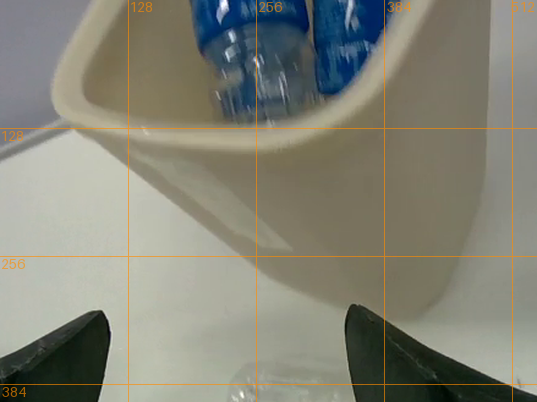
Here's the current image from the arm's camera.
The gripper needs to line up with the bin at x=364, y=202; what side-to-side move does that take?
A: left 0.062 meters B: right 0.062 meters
B
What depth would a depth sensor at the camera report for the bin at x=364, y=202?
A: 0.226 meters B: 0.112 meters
A
